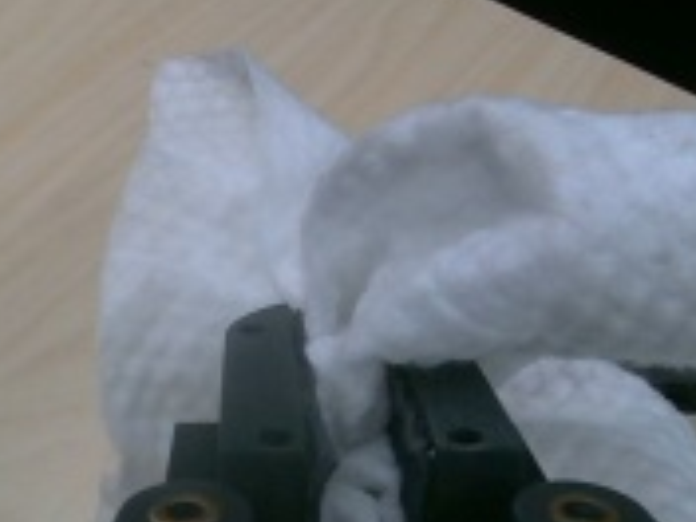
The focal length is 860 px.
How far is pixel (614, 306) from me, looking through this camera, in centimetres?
8.5 cm
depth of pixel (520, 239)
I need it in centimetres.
8.5 cm
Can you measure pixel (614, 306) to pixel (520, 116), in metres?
0.021 m
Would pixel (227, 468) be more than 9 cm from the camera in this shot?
no
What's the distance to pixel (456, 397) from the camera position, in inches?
3.3 in
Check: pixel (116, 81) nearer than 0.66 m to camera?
yes
